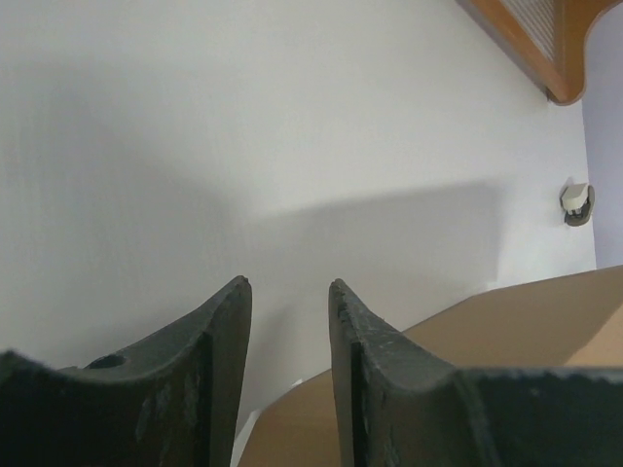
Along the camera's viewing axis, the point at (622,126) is 664 mm out.
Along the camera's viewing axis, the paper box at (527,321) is 220 mm out.
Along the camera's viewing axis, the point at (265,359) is 212 mm out.
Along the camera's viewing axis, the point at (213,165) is 195 mm out.
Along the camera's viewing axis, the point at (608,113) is 673 mm out.
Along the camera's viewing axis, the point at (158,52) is 178 mm out.
